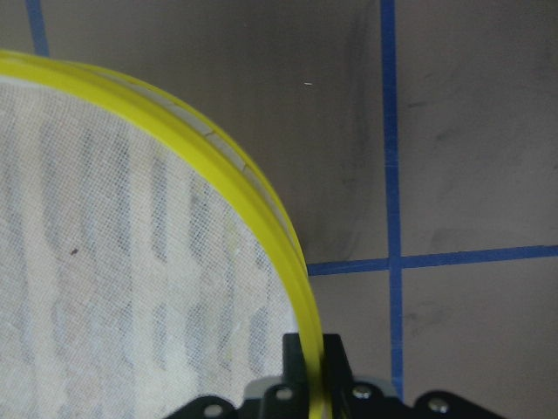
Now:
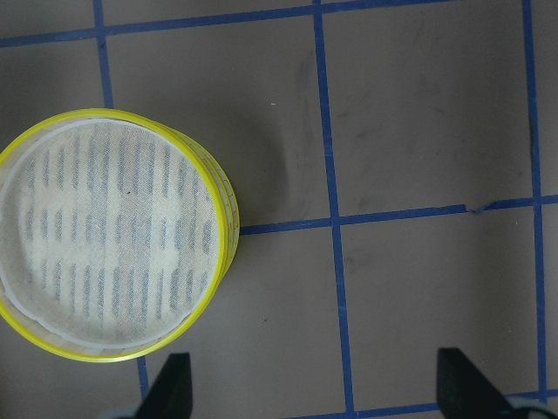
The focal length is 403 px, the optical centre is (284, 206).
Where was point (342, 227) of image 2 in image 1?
[404, 271]
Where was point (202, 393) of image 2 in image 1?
out of view
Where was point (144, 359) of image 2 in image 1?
out of view
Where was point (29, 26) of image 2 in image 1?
out of view
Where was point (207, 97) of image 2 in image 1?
[205, 71]
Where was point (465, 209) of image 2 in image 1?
out of view
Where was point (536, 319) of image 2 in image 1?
out of view
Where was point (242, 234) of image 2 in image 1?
hidden
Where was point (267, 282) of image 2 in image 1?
hidden
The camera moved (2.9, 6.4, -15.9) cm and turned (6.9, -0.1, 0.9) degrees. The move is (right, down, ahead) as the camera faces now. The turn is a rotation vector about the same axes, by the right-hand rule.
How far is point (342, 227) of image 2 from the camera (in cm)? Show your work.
In image 1: (404, 271)
Lens distortion: small
With the camera's turn undone = (404, 271) rotated by (-6.9, 0.1, -0.9) degrees = (409, 320)
Disparity in y = 320 - 227 = 93 px
Pixels from centre = 320 - 206 = 114 px
Depth = (focal length * move down - pixels from centre * move ahead) / disparity = (403 * 6.4 - 114 * (-15.9)) / 93 = (2579.2 - (-1812.6)) / 93 = 4391.8 / 93 = 47.2 cm
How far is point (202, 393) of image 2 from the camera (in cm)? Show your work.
In image 1: out of view, so can't triangulate
Estimated depth: about 48.5 cm
